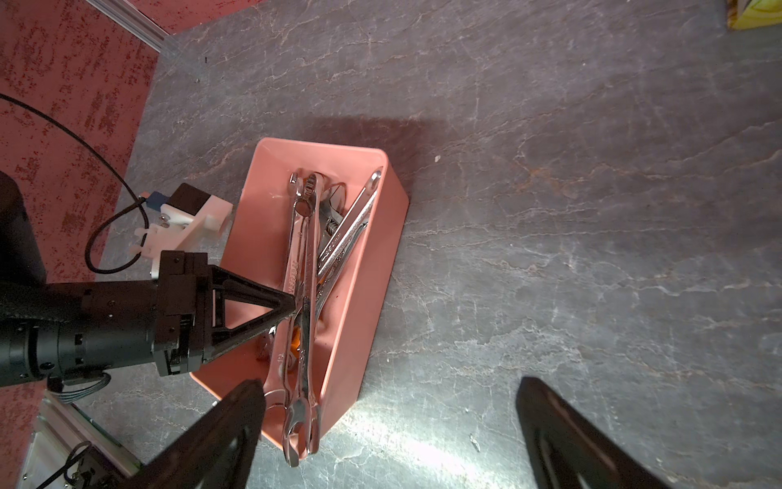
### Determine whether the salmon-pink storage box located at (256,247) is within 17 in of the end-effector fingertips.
Yes

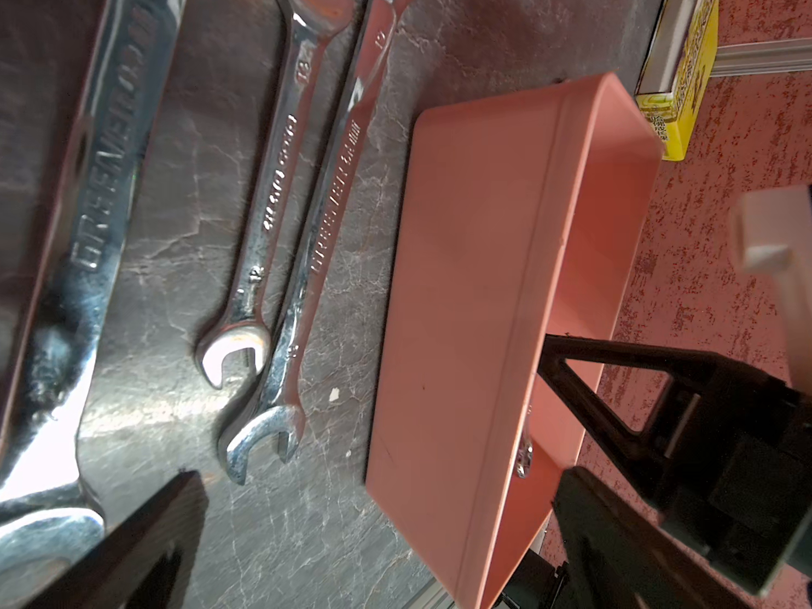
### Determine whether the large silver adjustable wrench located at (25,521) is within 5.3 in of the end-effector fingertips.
Yes

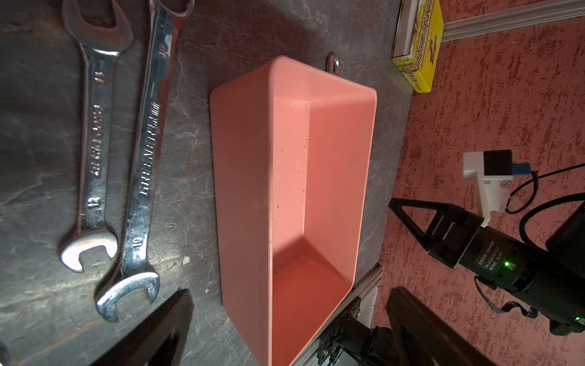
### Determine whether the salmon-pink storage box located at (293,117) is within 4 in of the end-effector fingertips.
No

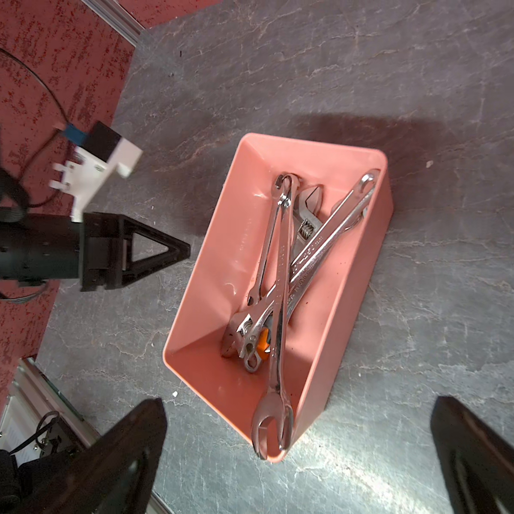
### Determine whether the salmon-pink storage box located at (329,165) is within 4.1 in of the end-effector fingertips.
No

